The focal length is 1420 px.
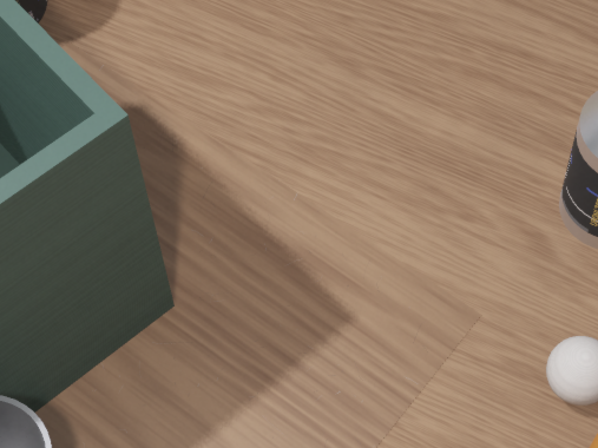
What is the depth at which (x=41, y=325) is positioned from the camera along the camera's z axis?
32.37 inches

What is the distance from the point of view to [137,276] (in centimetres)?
86.1

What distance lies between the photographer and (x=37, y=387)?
2.855 feet

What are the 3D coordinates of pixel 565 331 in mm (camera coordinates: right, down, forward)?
(171, 69, 907)

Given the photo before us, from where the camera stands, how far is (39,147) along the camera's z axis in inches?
35.22

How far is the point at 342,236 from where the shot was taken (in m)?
0.946

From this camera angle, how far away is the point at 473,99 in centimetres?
99.8

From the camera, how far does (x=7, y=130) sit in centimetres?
94.0

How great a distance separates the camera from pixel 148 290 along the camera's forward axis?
0.884m

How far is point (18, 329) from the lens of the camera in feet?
2.646
